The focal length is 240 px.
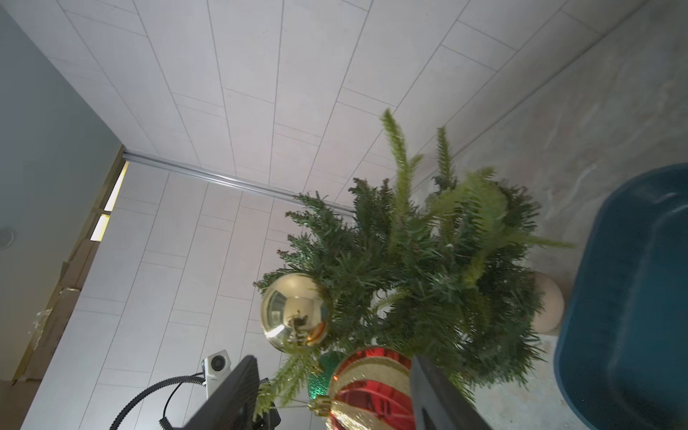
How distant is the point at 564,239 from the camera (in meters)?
0.349

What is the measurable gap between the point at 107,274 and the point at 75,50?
22.19 inches

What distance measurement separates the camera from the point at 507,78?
43.2cm

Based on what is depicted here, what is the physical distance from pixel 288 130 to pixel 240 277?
0.491m

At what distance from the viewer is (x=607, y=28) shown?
0.345 meters

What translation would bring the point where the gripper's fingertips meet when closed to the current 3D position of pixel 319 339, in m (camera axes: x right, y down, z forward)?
(-0.012, 0.030, 0.090)

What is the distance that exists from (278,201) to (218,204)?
0.686 ft

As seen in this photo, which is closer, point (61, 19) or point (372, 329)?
point (372, 329)

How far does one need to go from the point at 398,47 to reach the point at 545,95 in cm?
26.6

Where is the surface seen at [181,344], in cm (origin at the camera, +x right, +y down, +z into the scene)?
(-47.4, 34.1, 74.7)

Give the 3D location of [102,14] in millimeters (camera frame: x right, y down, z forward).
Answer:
(-403, -347, 420)

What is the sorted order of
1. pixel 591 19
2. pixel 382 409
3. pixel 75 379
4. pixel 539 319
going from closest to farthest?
pixel 382 409 → pixel 539 319 → pixel 591 19 → pixel 75 379

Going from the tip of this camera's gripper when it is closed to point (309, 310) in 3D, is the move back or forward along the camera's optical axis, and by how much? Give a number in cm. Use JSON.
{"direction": "forward", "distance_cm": 8.4}

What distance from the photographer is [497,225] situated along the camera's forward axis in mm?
189

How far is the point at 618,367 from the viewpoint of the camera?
267 mm

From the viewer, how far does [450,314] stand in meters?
0.206

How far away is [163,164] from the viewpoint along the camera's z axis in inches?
32.44

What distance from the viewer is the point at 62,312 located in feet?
4.936

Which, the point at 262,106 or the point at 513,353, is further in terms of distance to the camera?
the point at 262,106

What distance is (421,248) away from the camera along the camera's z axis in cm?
20.8

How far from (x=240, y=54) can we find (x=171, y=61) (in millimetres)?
153

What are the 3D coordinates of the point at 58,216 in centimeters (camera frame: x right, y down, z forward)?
(-197.7, -7.4, 172.6)

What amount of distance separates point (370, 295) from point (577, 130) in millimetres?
403

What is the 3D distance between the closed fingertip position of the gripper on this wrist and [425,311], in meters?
0.141

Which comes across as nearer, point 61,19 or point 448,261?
point 448,261

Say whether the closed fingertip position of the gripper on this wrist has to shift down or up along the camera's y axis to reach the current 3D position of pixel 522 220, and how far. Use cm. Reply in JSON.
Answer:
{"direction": "up", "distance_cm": 5.6}

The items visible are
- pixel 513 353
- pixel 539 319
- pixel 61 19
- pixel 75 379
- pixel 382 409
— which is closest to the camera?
pixel 382 409
